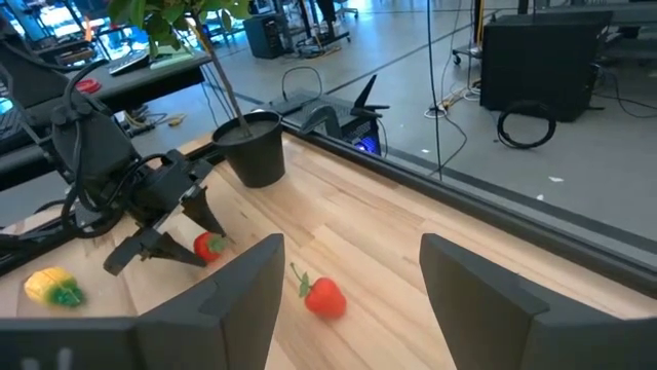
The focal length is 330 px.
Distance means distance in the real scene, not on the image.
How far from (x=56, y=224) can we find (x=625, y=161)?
2257mm

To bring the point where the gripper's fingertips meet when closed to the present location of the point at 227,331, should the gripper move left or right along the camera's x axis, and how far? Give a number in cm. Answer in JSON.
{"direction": "left", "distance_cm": 2.8}

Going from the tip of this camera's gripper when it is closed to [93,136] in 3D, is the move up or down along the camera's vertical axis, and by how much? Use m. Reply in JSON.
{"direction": "up", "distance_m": 0.070}

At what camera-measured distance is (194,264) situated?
0.439 metres

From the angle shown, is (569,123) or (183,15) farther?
(569,123)

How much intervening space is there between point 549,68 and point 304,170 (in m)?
2.012

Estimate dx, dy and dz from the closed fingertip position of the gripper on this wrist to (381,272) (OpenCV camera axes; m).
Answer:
(0.054, 0.080, 0.274)

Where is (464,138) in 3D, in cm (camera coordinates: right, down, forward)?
(90.0, -31.5, 214.9)

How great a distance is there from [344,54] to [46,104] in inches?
167.58

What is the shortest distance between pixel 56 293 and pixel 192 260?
0.601ft

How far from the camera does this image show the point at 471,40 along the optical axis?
306.0cm

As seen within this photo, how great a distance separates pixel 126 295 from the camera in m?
0.437

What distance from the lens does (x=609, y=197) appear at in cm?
148.7

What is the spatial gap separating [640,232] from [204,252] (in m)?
1.663

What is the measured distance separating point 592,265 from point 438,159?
68.52 inches

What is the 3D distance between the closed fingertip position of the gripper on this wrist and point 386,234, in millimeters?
331

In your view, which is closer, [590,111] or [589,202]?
[589,202]

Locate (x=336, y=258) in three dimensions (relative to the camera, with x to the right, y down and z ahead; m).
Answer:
(0.013, 0.089, 0.415)

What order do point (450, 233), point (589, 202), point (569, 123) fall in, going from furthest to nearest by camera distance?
point (569, 123) → point (589, 202) → point (450, 233)

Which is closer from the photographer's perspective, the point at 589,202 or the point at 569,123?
the point at 589,202

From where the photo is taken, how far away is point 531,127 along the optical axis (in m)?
2.047

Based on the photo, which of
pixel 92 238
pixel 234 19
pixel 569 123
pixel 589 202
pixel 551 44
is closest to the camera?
pixel 234 19

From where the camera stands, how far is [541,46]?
190.0 centimetres

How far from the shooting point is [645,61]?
2.408 metres

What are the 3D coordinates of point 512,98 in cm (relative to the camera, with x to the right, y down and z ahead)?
(123.6, -58.5, 218.0)

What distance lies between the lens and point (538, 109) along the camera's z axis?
2034 mm

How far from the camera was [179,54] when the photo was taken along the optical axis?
93.2cm
